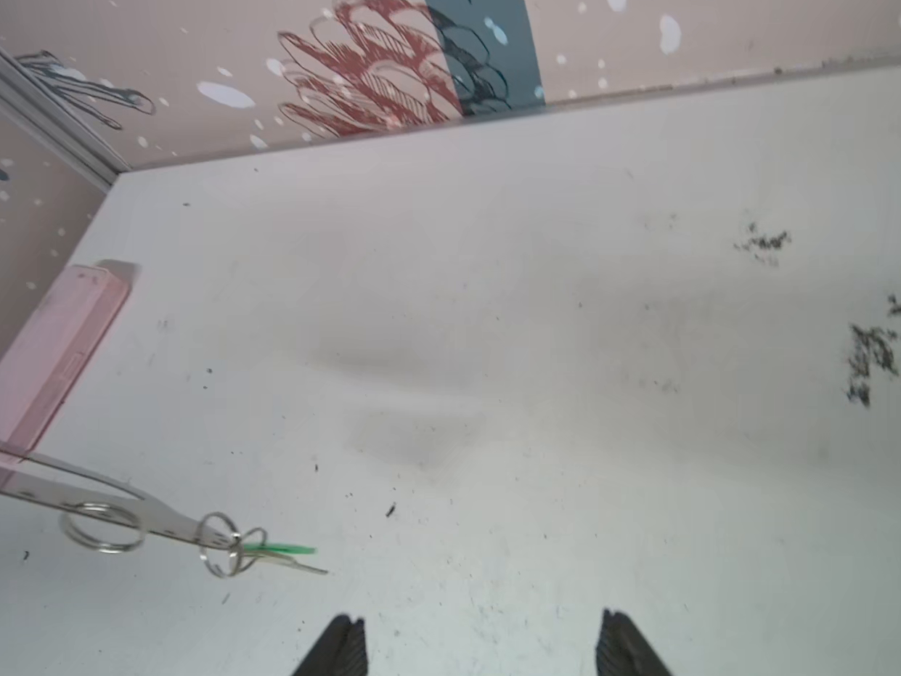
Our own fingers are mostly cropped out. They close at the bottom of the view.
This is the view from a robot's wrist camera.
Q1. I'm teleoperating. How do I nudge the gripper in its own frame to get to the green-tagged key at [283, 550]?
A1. 141 millimetres left, then 181 millimetres down, then 192 millimetres forward

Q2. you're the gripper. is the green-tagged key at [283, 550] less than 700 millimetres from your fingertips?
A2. yes

